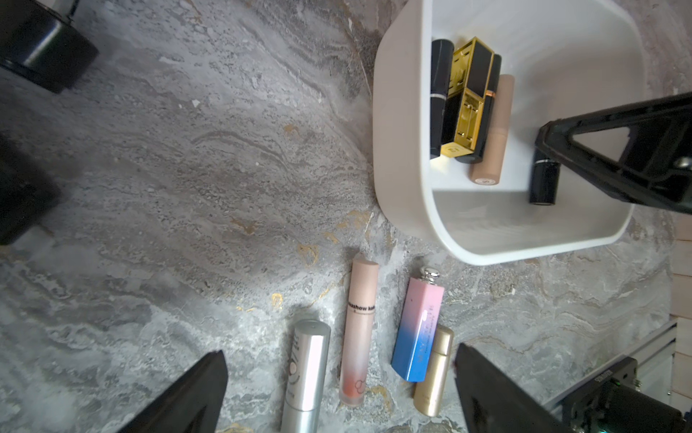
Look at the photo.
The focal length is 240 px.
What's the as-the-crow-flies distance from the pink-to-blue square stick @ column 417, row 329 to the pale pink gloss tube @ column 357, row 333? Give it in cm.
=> Approx. 4.9 centimetres.
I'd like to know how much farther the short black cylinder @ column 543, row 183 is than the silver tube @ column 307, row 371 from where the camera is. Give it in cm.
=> Approx. 9.4 centimetres.
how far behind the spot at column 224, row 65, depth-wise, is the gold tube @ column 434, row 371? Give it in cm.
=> Approx. 5.9 centimetres.
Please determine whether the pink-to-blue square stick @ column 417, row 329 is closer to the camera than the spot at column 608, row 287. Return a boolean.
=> True
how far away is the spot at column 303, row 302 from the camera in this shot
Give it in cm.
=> Approx. 16.1 centimetres.
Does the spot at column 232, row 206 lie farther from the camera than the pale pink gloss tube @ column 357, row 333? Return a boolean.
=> False
